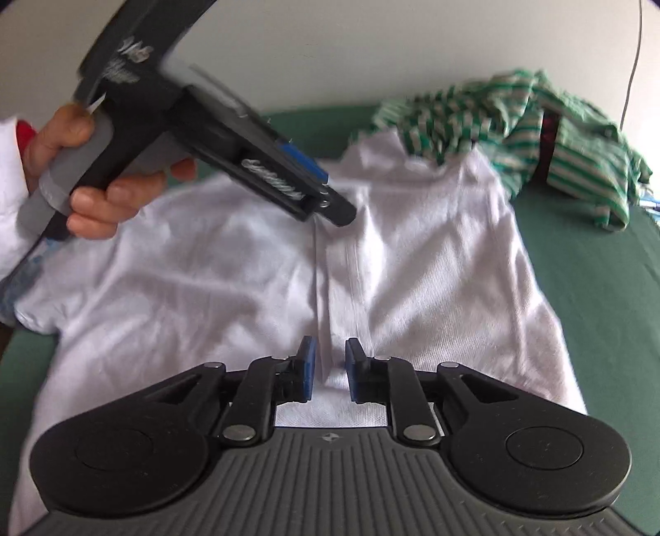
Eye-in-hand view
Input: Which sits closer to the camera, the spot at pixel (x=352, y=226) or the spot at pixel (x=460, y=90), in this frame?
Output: spot at pixel (x=352, y=226)
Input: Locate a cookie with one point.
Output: Not in this picture.
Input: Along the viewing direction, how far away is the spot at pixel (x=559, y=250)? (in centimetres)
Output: 21.1
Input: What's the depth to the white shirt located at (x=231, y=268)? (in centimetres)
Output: 21.6
